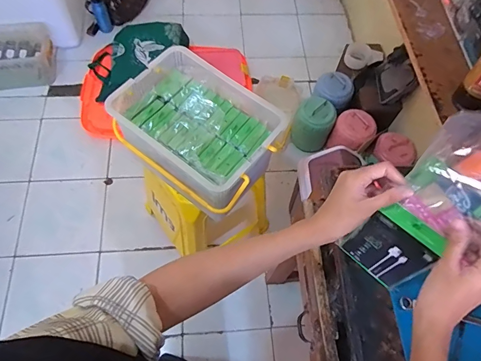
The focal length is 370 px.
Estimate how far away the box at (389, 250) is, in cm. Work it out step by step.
Edges: (360, 226), (416, 275)
Real size ≈ 9.7 cm
Size in pixels = √((416 − 360)² + (275 − 226)²) = 74 px
Depth = focal length × real size ÷ size in pixels = 370 × 9.7 ÷ 74 = 48.5 cm
